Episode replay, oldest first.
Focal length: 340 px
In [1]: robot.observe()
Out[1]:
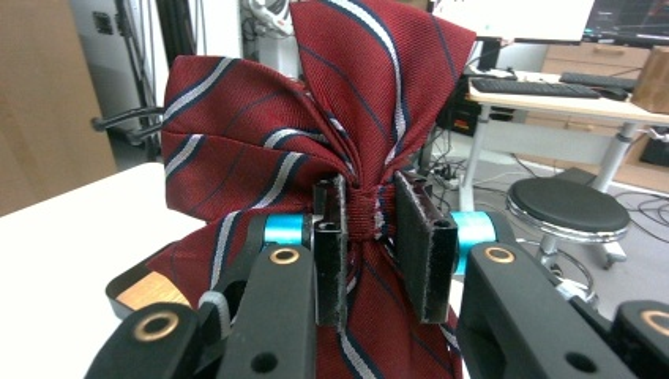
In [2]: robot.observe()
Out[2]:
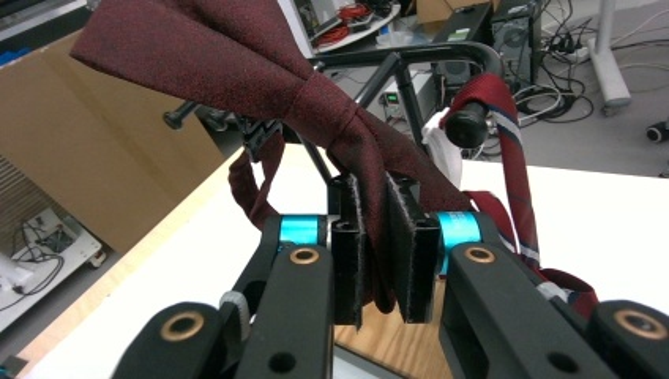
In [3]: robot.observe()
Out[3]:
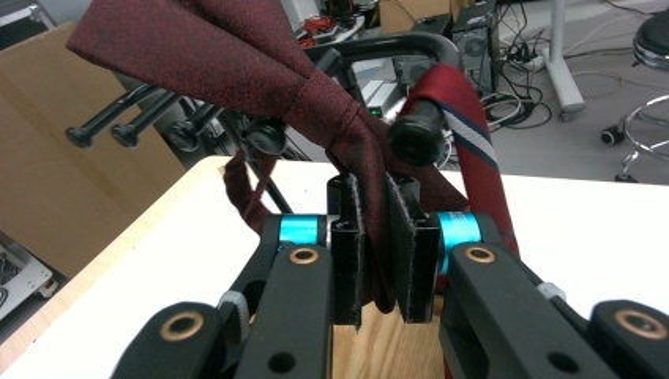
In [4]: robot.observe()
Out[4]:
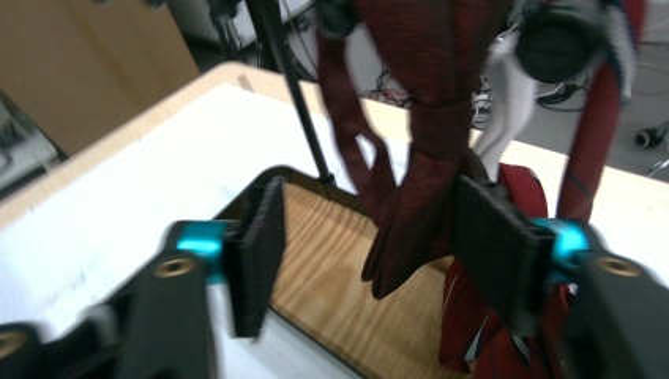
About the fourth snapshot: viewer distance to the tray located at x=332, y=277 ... 0.23 meters
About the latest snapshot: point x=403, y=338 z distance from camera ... 0.19 meters
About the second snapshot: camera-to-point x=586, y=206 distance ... 0.30 meters
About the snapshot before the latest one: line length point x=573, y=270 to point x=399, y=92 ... 1.34 meters
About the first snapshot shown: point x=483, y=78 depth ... 1.37 meters
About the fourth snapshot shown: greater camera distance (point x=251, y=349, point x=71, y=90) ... Point x=71, y=90
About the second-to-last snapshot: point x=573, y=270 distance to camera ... 0.23 meters
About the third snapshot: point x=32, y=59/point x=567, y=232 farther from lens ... Point x=32, y=59
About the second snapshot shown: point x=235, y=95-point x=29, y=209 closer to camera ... Point x=235, y=95
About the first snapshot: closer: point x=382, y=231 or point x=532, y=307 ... Point x=532, y=307
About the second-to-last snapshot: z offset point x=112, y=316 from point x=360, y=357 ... 0.13 meters
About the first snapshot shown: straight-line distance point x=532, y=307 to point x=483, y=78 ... 1.51 meters
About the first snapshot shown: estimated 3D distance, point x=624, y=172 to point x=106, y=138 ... 2.93 meters
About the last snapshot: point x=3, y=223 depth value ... 0.37 meters
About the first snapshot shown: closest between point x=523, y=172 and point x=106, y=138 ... Point x=106, y=138
